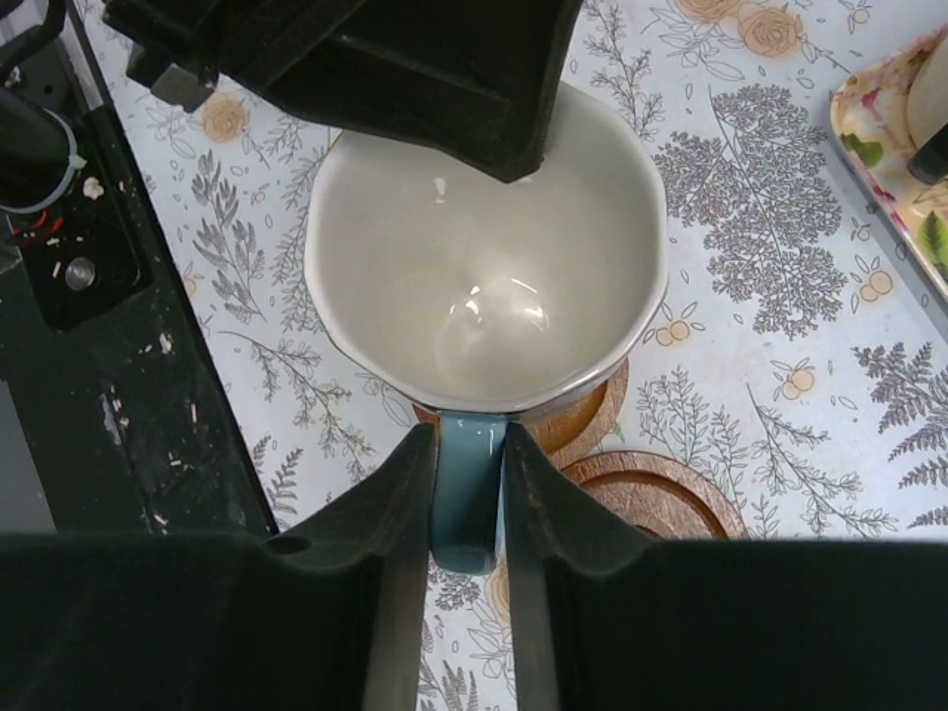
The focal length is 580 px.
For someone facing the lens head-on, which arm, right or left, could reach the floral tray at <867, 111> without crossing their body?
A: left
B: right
A
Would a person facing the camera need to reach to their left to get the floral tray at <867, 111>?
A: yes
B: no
A
